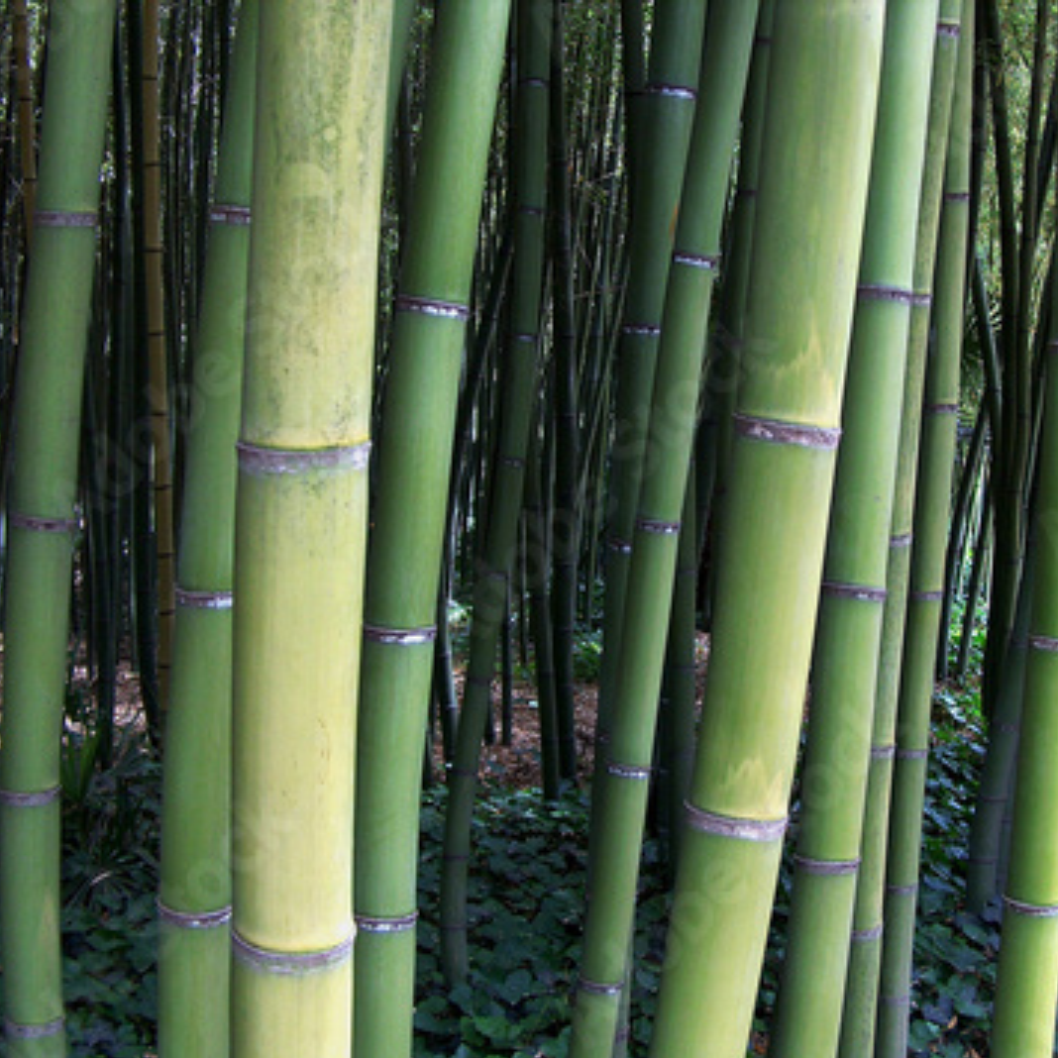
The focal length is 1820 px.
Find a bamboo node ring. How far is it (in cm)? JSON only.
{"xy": [301, 459], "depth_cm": 146.0}
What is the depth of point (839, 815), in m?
1.878
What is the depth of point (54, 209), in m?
1.889
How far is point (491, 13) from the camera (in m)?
1.605
